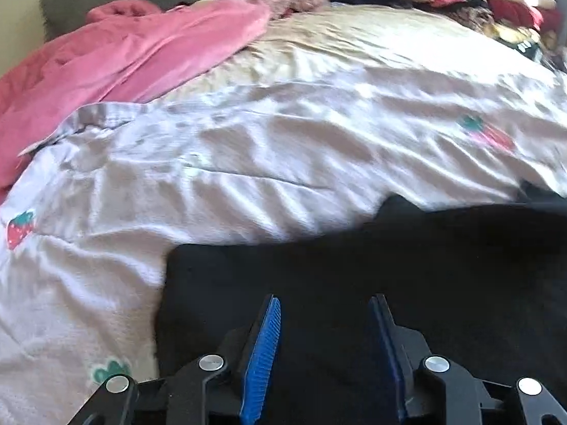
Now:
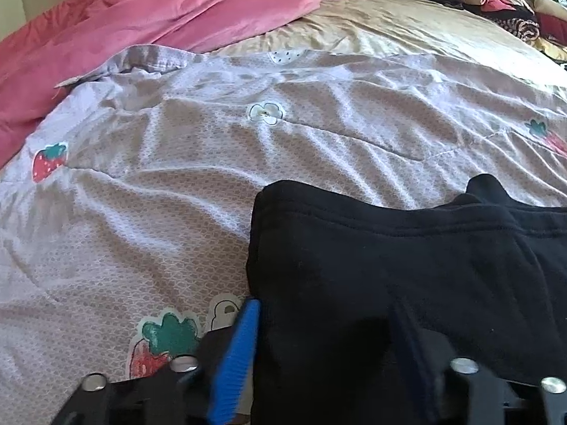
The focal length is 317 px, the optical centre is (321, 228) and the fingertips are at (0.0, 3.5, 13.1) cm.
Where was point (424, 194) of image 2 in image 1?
[330, 223]
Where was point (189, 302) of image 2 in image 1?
[125, 350]
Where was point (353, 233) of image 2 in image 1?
[237, 278]
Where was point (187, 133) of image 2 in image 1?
[124, 194]
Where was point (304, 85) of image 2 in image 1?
[224, 130]
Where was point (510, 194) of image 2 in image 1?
[422, 206]
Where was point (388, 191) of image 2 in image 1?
[292, 226]
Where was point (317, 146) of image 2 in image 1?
[228, 193]
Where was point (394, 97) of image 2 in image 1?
[308, 127]
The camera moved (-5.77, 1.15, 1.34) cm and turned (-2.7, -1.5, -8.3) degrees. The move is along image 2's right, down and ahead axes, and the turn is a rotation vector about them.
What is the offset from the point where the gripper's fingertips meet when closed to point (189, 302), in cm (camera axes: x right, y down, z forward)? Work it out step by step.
Match in image 1: (125, 350)
Lens distortion: too large to triangulate
Depth by eye ≈ 14.9 cm
Right of the camera ≈ -6.8 cm
Down from the camera ≈ 3.8 cm
From the fingertips = (right, down, depth) - fingertips = (-6.8, 3.8, 14.9) - (0.0, 3.5, 13.1) = (-6.8, 0.3, 1.8) cm
Would closing now pinch that exact spot? no
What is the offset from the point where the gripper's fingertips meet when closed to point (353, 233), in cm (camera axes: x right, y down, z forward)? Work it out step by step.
Match in image 1: (237, 278)
Lens distortion: small
With the camera's turn undone = (237, 278) rotated by (2.7, 1.5, 8.3) degrees = (241, 251)
Shift in x = 241 - 353 = -112 px
Pixels from centre = 241 - 321 = -80 px
Depth = (focal length * move right - pixels from centre * move ahead) / shift = (317 * (-5.77) - (-80) * 1.34) / (-112) = (-1829.09 - (-107.2)) / (-112) = -1721.89 / (-112) = 15.4 cm
Right of the camera = (x - centre x) * depth / focal length = (353 - 321) * 15.4 / 317 = 1.6 cm
Down from the camera = (y - centre y) * depth / focal length = (233 - 228) * 15.4 / 317 = 0.2 cm
From the fingertips = (right, down, depth) - fingertips = (1.6, 0.2, 15.4) - (0.0, 3.5, 13.1) = (1.6, -3.3, 2.3) cm
Would closing now pinch that exact spot? no
